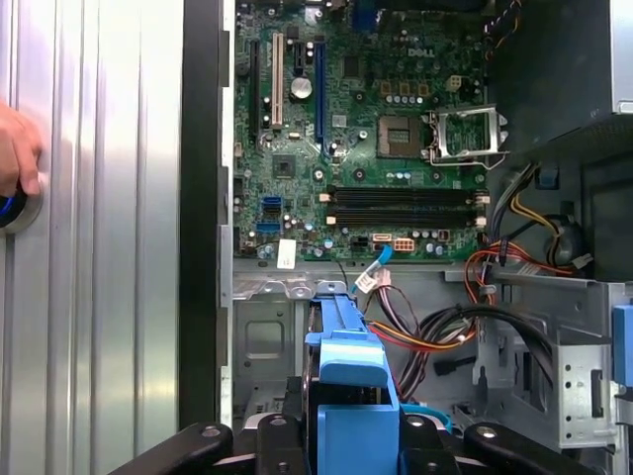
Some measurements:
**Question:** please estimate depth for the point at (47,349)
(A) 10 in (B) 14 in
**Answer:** (B)

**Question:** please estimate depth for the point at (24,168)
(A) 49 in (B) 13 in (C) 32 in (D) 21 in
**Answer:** (B)

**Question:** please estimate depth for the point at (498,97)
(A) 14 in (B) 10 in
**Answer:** (A)

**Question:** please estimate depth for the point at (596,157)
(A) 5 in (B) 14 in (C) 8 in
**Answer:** (B)

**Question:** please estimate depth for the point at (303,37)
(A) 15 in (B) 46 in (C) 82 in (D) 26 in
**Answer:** (A)

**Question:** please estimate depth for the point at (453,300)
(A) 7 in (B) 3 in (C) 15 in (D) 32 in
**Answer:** (C)

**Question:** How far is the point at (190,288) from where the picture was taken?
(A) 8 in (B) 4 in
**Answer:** (A)

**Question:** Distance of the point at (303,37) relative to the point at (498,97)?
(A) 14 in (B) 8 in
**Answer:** (B)

